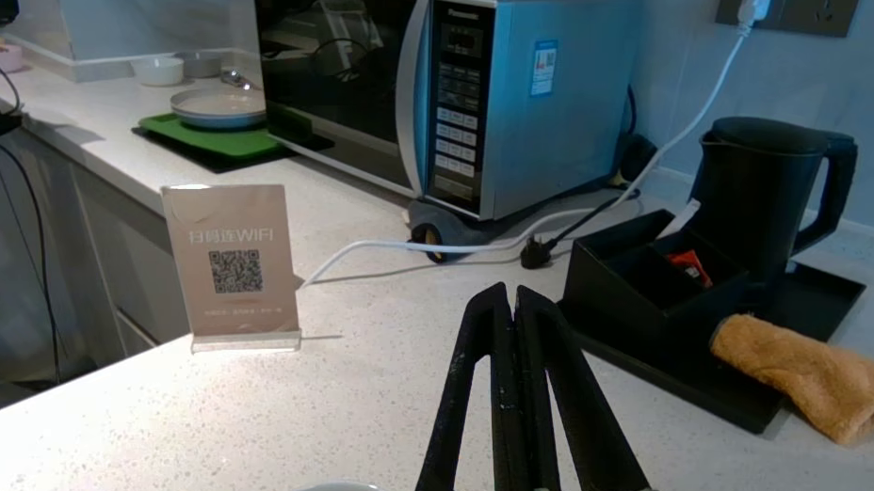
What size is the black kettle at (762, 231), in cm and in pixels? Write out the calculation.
Physical size: about 18.6 cm
Endpoints: (749, 298), (785, 122)
Apparent size = sqrt((785 - 749)^2 + (298 - 122)^2) = 180 px
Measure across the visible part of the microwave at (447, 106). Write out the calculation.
Physical size: about 55.7 cm
Endpoints: (267, 106), (625, 106)
Apparent size = 625 - 267 = 358 px
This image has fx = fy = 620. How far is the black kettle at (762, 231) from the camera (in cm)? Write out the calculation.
Depth = focal length * physical size / apparent size = 620 * 18.6 / 180 = 64.1 cm
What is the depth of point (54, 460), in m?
0.460
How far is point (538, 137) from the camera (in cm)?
79.6
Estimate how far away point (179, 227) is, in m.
0.524
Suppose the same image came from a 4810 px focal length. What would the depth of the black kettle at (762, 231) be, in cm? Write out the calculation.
Depth = focal length * physical size / apparent size = 4810 * 18.6 / 180 = 497.0 cm
